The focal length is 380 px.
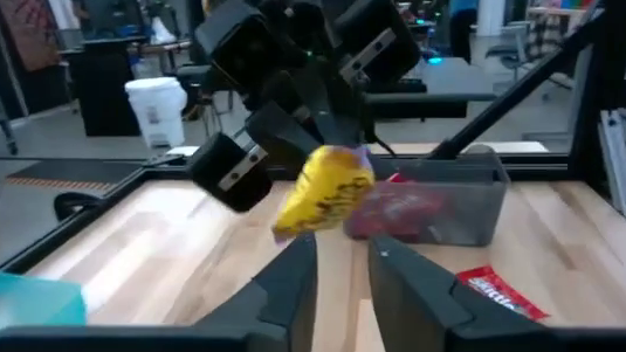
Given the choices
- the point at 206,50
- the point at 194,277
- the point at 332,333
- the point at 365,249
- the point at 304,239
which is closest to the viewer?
the point at 304,239

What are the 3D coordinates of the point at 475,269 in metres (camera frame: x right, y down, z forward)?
(0.166, 0.096, 0.386)

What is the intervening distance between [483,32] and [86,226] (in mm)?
4982

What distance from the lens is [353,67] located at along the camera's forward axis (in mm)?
270

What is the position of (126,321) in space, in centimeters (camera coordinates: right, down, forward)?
(-18.2, 14.2, 36.5)

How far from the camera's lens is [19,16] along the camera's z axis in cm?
470.0

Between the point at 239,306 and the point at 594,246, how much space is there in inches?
19.21

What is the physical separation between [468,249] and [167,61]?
15.869 ft

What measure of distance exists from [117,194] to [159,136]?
323.7 cm

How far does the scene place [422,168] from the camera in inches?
21.45

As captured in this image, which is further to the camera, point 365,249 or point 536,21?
point 536,21

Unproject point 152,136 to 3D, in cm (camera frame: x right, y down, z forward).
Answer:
(-153.5, -38.0, 360.7)

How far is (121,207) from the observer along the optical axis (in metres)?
0.60

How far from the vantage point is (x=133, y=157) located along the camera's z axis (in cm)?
348.4

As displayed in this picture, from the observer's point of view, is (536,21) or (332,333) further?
(536,21)

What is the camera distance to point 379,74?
279 mm

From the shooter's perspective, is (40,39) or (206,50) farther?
(40,39)

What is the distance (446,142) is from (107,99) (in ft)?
13.69

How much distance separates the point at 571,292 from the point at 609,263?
2.93 inches

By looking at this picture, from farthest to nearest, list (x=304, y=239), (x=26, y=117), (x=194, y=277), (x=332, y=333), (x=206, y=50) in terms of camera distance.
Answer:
1. (x=26, y=117)
2. (x=194, y=277)
3. (x=332, y=333)
4. (x=206, y=50)
5. (x=304, y=239)

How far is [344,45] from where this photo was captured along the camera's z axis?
0.27 m

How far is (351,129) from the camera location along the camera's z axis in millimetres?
250

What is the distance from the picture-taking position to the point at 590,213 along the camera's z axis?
1.592ft
